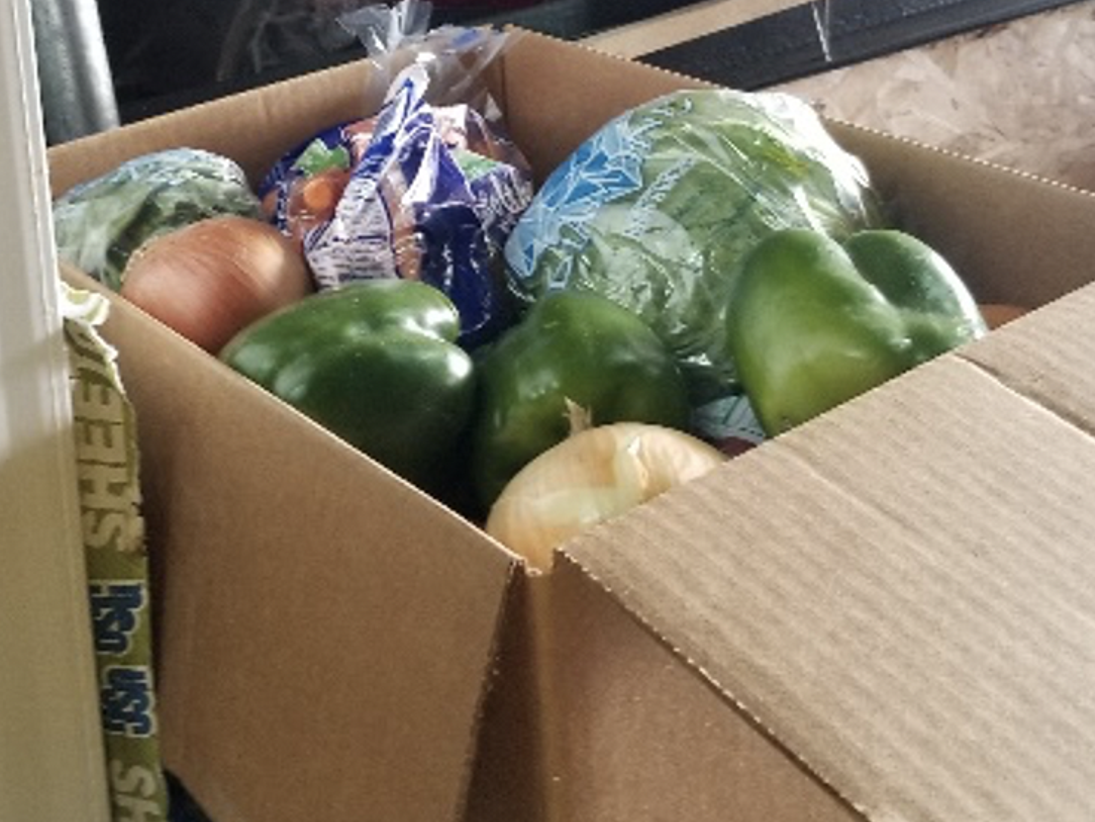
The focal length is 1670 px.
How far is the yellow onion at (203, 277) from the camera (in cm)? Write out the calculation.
Endpoints: (149, 316), (279, 231)
Real size ≈ 8.0 cm
Apparent size = sqrt((279 - 149)^2 + (316 - 231)^2) = 155 px
Distance = focal length * real size / apparent size = 1670 * 8.0 / 155 = 86.2 cm
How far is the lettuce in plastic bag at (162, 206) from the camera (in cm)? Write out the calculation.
Endpoints: (59, 259), (239, 166)
Real size ≈ 11.3 cm
Apparent size = sqrt((239 - 59)^2 + (259 - 166)^2) = 203 px
Distance = focal length * real size / apparent size = 1670 * 11.3 / 203 = 93.0 cm
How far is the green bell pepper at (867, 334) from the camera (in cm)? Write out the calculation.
Endpoints: (735, 374), (952, 267)
Real size ≈ 10.7 cm
Apparent size = sqrt((952 - 735)^2 + (374 - 267)^2) = 242 px
Distance = focal length * real size / apparent size = 1670 * 10.7 / 242 = 73.8 cm
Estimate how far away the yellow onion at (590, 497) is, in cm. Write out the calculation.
Endpoints: (495, 541), (678, 430)
Real size ≈ 8.7 cm
Apparent size = sqrt((678 - 495)^2 + (541 - 430)^2) = 214 px
Distance = focal length * real size / apparent size = 1670 * 8.7 / 214 = 67.9 cm
